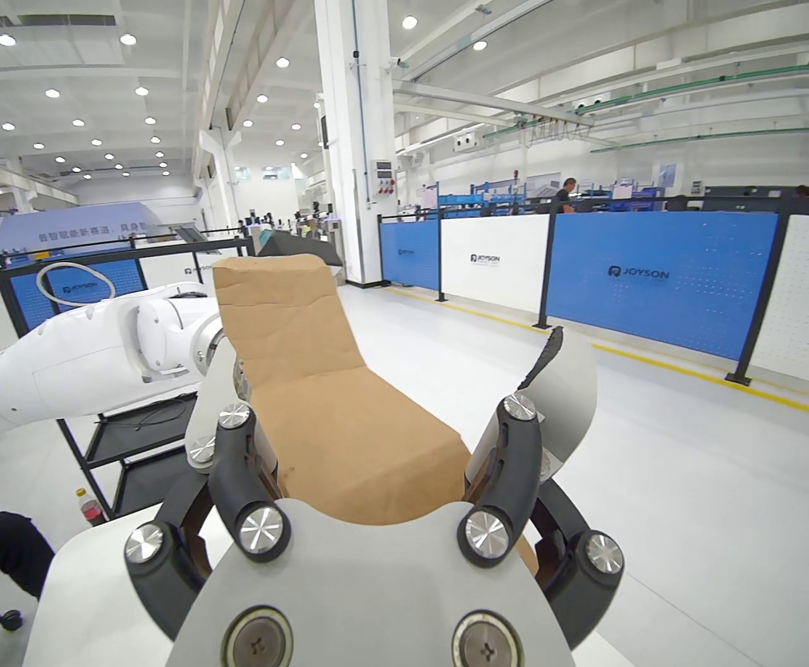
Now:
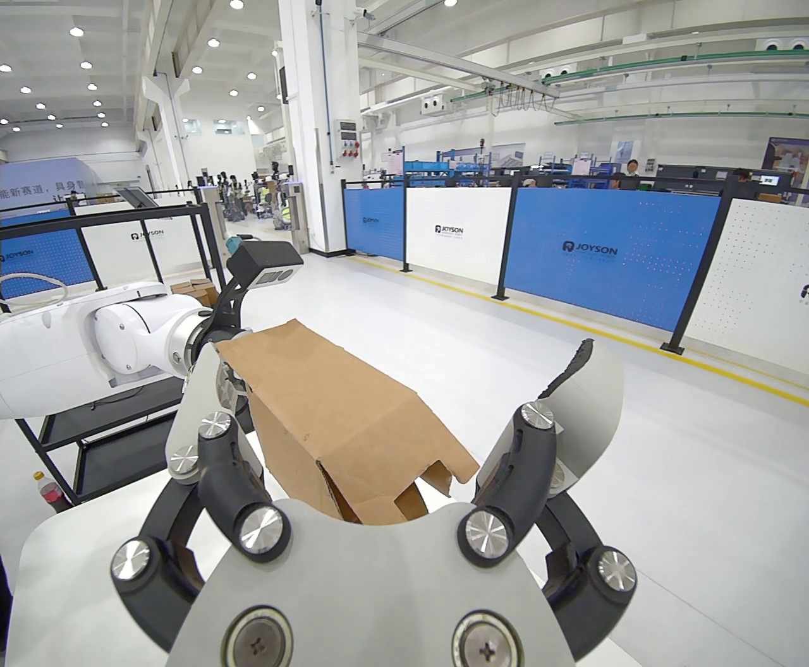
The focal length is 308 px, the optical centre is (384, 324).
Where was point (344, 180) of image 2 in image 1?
[380, 215]
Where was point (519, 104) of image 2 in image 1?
[553, 135]
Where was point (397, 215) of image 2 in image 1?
[432, 245]
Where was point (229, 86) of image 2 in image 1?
[275, 136]
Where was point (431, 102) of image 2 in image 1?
[463, 140]
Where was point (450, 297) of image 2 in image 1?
[487, 326]
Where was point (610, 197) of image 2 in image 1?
[656, 219]
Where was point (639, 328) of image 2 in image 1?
[700, 357]
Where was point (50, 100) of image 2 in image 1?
[118, 151]
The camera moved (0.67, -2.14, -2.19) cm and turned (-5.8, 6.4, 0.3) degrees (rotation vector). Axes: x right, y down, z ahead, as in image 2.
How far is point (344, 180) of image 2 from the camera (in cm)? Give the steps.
In image 1: (380, 215)
Lens distortion: small
Corrected for the turn = (380, 215) rotated by (5.8, -6.4, -0.3) degrees = (344, 178)
Parallax in y = 178 - 180 = -2 px, too small to triangulate
Depth ~ 423.1 cm
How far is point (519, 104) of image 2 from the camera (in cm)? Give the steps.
In image 1: (553, 135)
Lens distortion: too large to triangulate
Depth ~ 517.1 cm
